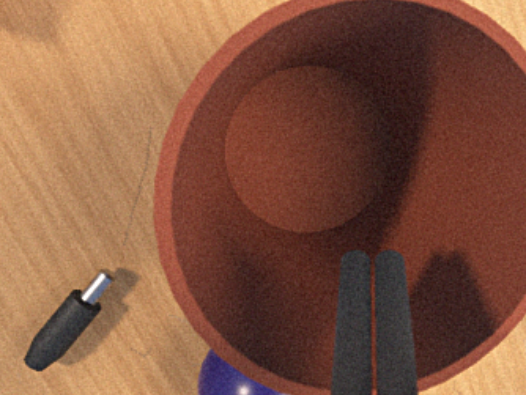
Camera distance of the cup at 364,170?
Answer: 195 mm
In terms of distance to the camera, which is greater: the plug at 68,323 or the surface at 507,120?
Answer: The plug at 68,323
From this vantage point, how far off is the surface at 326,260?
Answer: 179 mm
